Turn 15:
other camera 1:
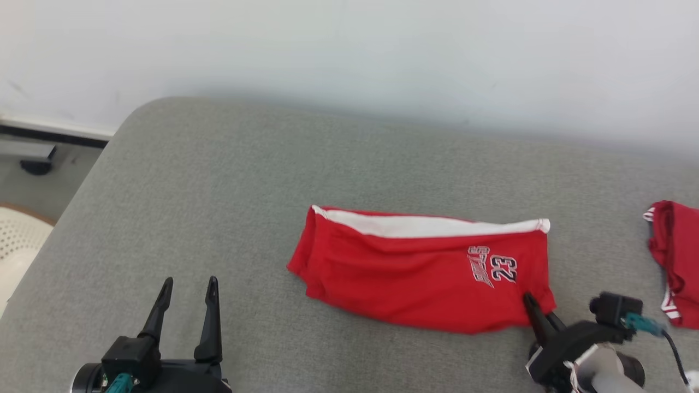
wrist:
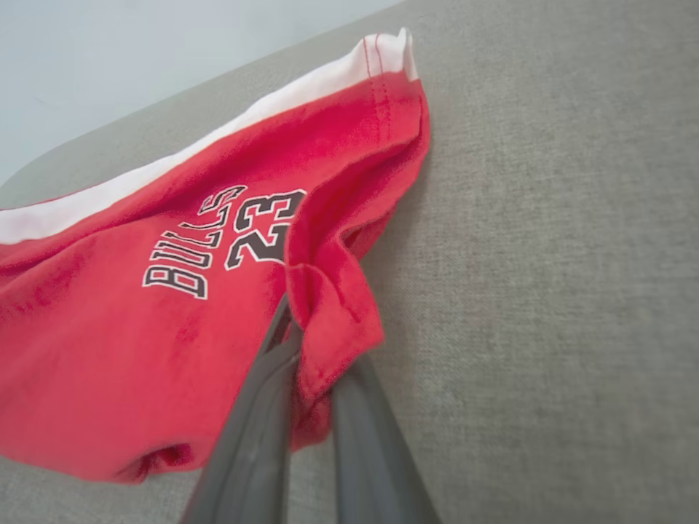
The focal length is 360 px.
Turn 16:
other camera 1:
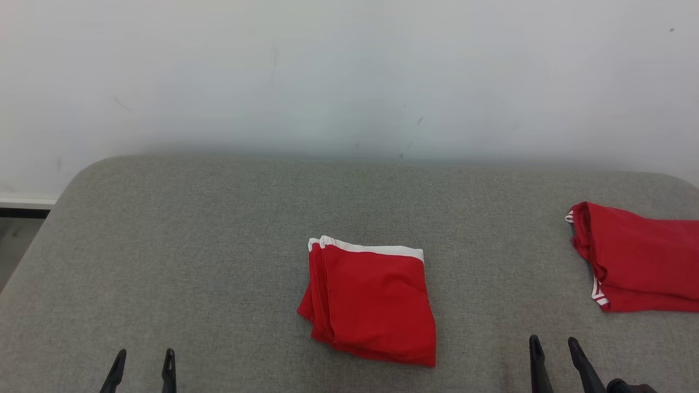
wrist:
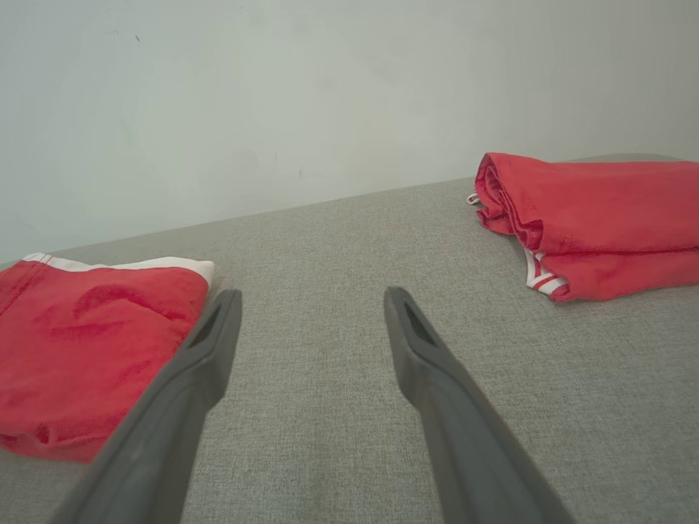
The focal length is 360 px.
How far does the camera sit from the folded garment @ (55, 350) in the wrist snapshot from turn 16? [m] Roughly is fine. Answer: 0.20
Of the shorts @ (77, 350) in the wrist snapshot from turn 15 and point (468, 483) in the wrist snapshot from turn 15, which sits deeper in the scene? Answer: shorts @ (77, 350) in the wrist snapshot from turn 15
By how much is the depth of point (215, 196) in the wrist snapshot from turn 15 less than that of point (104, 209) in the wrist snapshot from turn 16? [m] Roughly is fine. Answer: 0.49
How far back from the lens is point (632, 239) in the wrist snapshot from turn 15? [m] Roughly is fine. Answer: 0.10
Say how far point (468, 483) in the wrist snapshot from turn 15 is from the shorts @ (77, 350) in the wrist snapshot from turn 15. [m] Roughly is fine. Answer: 0.15
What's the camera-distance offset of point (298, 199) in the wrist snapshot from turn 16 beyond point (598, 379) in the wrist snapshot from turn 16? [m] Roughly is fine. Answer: 0.45
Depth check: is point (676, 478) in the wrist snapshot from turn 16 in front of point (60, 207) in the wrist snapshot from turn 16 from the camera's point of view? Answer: Yes
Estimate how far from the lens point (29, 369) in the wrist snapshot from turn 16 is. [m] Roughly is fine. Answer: 0.19
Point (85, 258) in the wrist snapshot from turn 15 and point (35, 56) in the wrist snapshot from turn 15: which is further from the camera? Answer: point (35, 56) in the wrist snapshot from turn 15
